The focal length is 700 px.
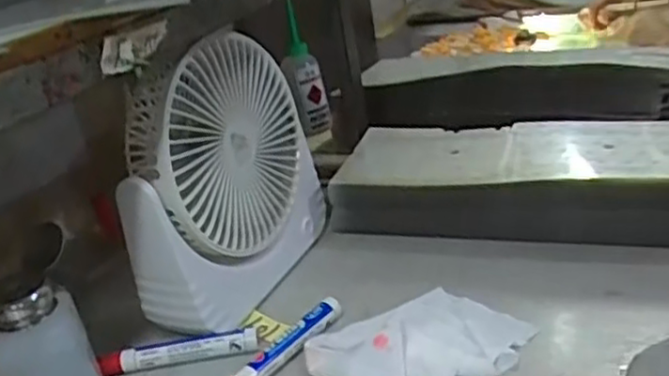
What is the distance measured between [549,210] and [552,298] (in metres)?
0.075

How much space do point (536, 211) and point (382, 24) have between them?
0.974m

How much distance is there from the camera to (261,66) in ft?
1.802

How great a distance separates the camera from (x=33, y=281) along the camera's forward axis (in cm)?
43.9

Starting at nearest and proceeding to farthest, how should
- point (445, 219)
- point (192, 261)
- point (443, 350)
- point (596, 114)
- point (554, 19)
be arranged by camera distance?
point (443, 350) → point (192, 261) → point (445, 219) → point (596, 114) → point (554, 19)

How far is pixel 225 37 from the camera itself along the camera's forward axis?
509mm

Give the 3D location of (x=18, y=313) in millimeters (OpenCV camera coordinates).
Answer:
(-192, 76, 424)

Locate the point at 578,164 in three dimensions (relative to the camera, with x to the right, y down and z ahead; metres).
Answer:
(0.187, -0.018, 0.538)

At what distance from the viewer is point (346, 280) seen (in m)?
0.580

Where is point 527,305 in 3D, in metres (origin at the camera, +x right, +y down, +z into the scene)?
(0.137, 0.084, 0.497)

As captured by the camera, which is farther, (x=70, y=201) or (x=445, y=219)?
(x=70, y=201)

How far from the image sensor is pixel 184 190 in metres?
0.470

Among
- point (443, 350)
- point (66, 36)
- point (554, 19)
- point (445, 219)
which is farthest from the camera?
point (554, 19)

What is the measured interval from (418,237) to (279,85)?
0.174m

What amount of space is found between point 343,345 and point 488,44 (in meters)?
0.899

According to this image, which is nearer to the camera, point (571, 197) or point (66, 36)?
point (66, 36)

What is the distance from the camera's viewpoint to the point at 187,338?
0.503 meters

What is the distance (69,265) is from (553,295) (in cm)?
43.9

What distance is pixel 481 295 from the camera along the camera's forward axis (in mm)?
512

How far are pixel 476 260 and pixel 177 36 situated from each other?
0.285 meters

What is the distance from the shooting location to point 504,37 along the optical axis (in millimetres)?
1273

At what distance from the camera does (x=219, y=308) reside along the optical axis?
1.672 ft

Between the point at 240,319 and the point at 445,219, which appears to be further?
the point at 445,219
